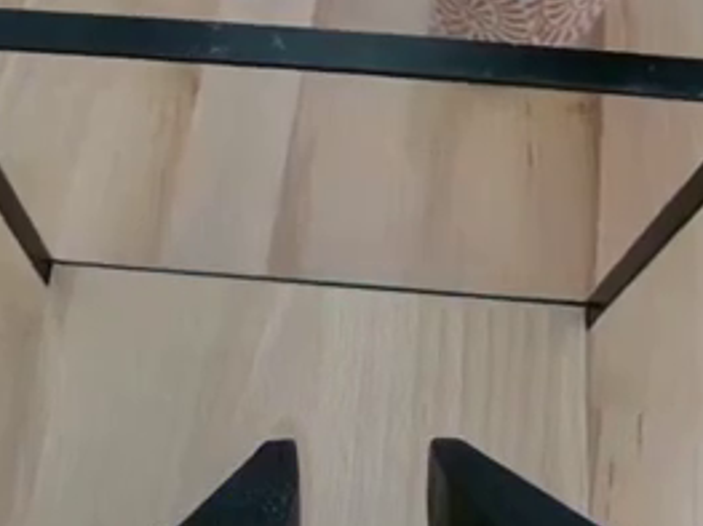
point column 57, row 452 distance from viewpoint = 28.9 cm
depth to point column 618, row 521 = 33.6 cm
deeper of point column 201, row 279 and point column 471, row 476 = point column 201, row 279
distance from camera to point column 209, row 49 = 19.5 cm
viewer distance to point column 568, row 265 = 37.8 cm
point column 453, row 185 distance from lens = 39.1 cm
